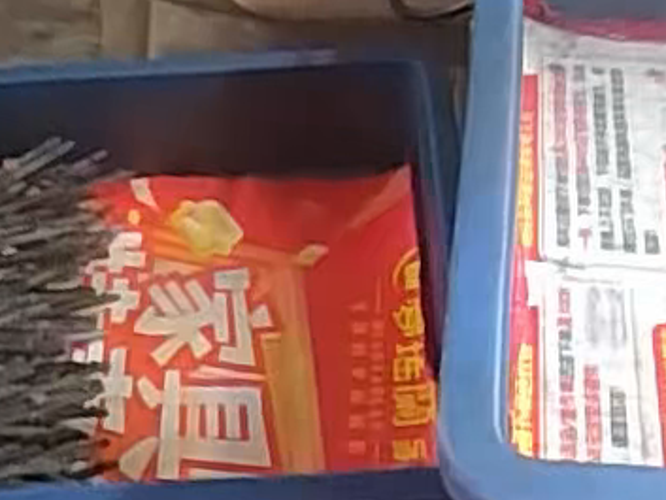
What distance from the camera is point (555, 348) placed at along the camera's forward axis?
36.1 centimetres

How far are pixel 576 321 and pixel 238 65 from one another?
1.112ft

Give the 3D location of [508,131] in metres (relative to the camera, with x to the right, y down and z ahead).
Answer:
(0.044, -0.030, 0.305)

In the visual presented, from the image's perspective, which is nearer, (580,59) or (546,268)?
(546,268)

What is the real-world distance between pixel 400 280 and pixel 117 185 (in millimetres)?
173

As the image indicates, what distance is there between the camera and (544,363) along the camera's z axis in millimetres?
357

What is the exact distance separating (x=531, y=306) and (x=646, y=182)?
0.074 metres

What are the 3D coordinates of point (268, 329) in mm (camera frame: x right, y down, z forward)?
(-32, 40, 605)

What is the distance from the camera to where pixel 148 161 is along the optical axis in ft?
2.251

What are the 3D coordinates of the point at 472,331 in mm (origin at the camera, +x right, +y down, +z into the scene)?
(30, 18, 264)

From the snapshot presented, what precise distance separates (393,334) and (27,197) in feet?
0.669

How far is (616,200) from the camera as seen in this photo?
406 millimetres

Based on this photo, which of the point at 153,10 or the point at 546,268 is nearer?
the point at 546,268

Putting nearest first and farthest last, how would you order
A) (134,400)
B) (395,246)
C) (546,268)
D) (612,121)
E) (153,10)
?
(546,268) < (612,121) < (134,400) < (395,246) < (153,10)

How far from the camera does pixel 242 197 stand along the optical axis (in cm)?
67.9

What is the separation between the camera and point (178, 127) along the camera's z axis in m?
0.677

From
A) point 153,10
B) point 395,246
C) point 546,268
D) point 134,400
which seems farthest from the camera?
point 153,10

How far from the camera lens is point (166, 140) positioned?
681 millimetres

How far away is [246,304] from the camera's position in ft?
2.024

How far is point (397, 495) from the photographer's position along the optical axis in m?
0.445

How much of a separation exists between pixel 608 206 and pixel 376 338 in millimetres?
210

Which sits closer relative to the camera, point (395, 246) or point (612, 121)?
point (612, 121)

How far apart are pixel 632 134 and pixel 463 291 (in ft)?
0.590
